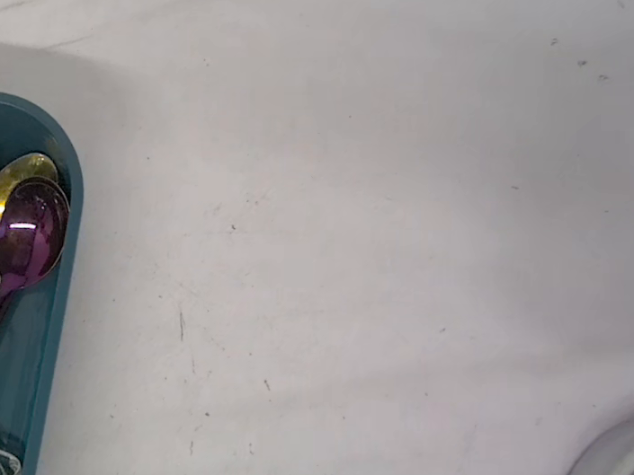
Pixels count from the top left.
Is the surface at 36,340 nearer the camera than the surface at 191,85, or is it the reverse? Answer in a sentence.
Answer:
Of the surface at 36,340 and the surface at 191,85, the one in front from the camera's view is the surface at 36,340.
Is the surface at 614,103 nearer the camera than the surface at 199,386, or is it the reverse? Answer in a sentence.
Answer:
Of the surface at 614,103 and the surface at 199,386, the one in front from the camera's view is the surface at 199,386.
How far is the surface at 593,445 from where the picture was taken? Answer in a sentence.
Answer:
Along the camera's viewing axis, the surface at 593,445 is 0.377 m out.
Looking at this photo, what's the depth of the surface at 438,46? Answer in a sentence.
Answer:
Along the camera's viewing axis, the surface at 438,46 is 0.405 m out.
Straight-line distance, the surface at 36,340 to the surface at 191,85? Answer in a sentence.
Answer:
Between the surface at 36,340 and the surface at 191,85, the distance is 0.167 m.
